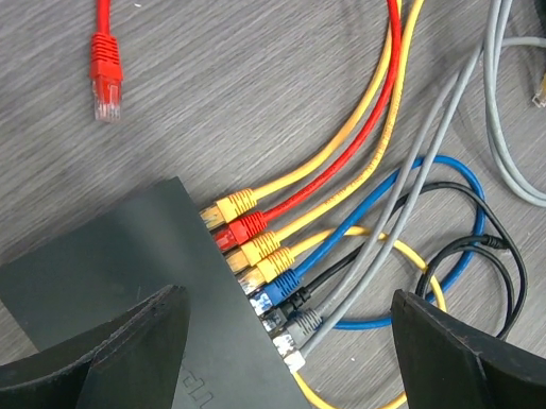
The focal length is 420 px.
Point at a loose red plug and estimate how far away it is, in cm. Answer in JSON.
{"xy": [106, 78], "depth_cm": 21.0}
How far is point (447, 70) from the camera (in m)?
0.313
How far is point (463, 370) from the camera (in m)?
0.087
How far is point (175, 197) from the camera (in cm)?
21.5
